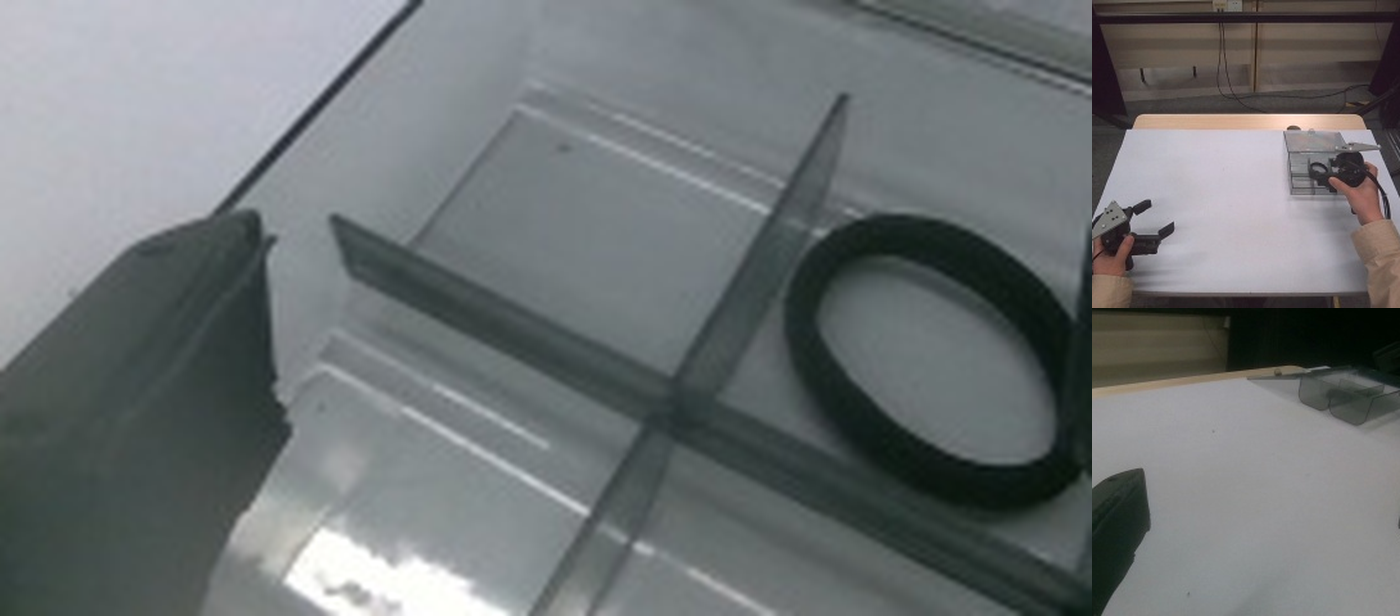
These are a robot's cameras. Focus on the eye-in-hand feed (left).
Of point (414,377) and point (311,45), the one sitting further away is point (311,45).
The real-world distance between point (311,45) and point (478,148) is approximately 4.9 cm.
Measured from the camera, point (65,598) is 6.9 cm away.
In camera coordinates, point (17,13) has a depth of 24.3 cm.
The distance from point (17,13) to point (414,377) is 13.3 cm.
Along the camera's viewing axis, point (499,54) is 20.1 cm out.
